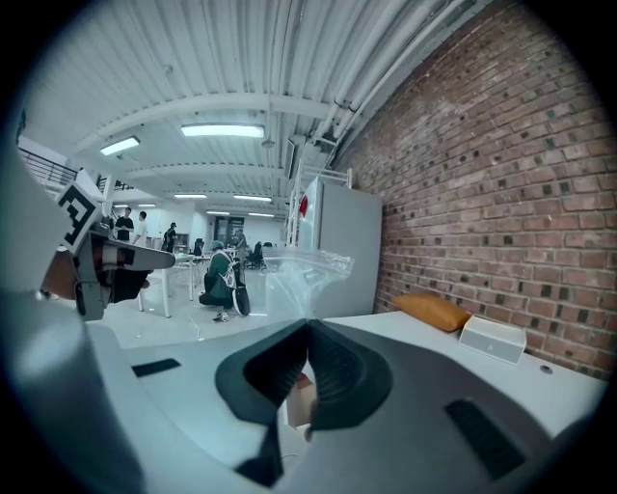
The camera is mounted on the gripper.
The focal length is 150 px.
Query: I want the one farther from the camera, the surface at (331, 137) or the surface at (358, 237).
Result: The surface at (331, 137)
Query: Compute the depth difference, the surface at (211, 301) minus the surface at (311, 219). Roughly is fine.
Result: 0.9 meters
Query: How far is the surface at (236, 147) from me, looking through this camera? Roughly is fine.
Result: 2.3 meters
